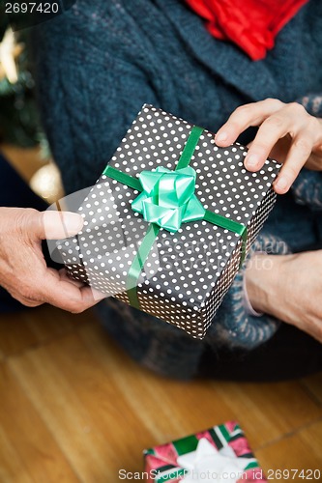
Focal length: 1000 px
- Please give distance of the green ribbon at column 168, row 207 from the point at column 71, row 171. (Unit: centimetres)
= 36.1
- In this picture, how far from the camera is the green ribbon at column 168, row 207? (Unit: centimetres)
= 109.5
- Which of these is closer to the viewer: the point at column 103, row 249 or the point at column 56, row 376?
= point at column 103, row 249
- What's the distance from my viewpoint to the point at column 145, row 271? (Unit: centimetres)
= 109.3
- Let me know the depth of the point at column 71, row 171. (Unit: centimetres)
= 142.3
